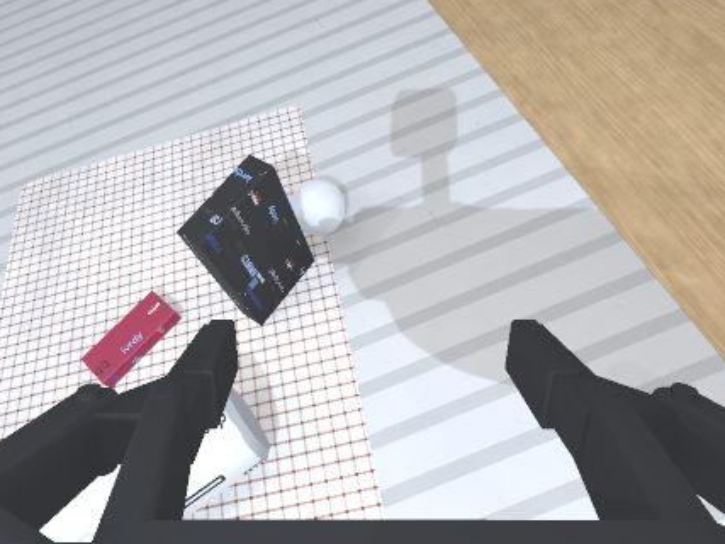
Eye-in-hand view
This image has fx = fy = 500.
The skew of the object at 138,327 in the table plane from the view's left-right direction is 50 deg.
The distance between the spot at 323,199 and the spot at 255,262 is 0.07 m.
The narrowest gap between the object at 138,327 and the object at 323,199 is 0.10 m.
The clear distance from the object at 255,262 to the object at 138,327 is 0.05 m.
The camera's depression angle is 58 deg.
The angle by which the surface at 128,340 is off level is 1 deg.
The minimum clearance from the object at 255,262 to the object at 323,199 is 0.01 m.
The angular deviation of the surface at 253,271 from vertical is 0 deg.
